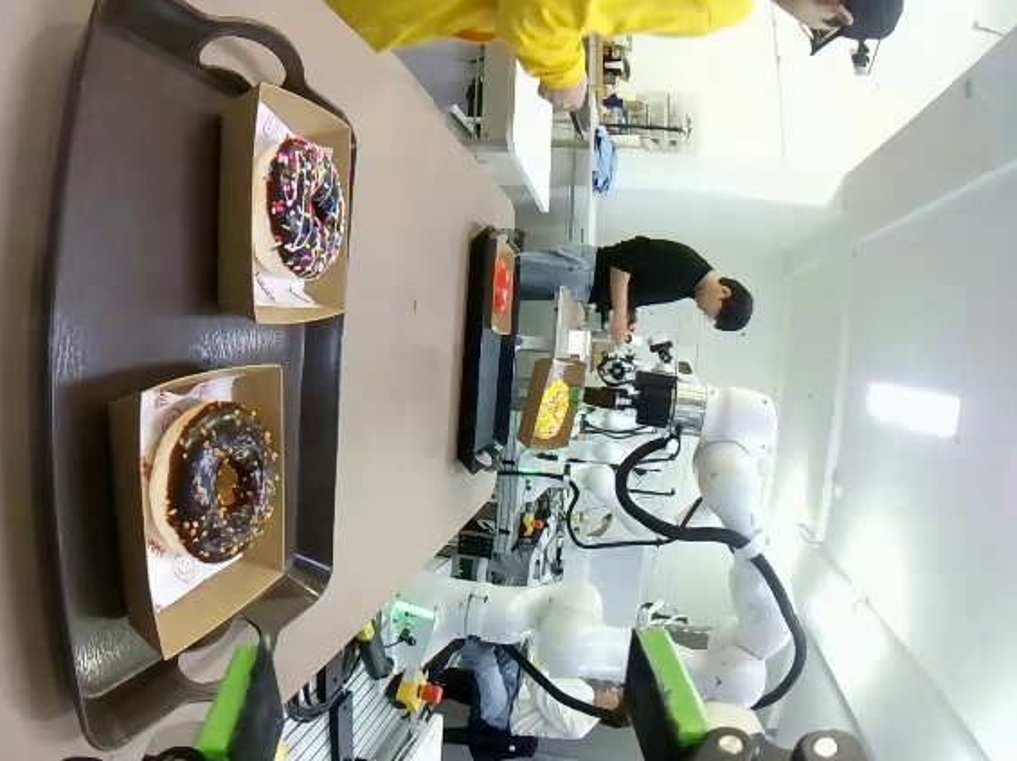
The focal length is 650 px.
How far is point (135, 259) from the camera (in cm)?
30.5
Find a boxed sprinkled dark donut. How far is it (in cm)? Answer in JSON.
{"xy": [287, 150], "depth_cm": 37.9}
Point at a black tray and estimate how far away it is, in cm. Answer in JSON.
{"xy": [134, 321], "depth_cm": 31.1}
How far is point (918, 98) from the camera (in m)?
2.510
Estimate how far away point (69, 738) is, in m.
0.280
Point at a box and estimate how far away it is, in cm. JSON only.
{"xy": [306, 119], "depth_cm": 40.2}
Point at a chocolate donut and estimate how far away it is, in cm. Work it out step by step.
Pixel: (218, 434)
Opposite edges: (209, 562), (216, 402)
Apparent size = √((216 - 209)² + (562 - 402)²) = 160 px
True size ≈ 8.9 cm
Depth = focal length × true size / apparent size = 650 × 8.9 / 160 = 36.2 cm
